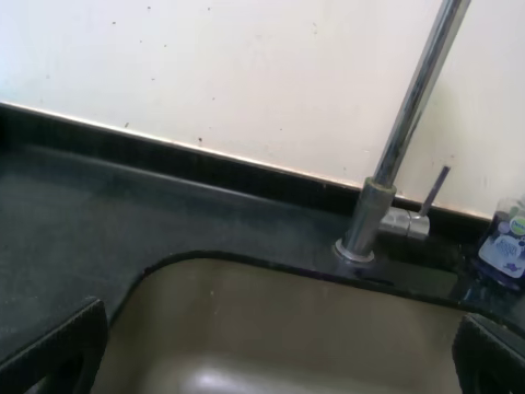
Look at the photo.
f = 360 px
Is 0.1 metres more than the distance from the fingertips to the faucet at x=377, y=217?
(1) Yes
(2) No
(2)
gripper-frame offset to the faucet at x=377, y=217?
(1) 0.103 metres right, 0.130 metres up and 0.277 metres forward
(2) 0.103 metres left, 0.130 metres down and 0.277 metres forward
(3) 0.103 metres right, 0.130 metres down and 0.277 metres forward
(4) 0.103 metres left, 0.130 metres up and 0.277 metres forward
(3)
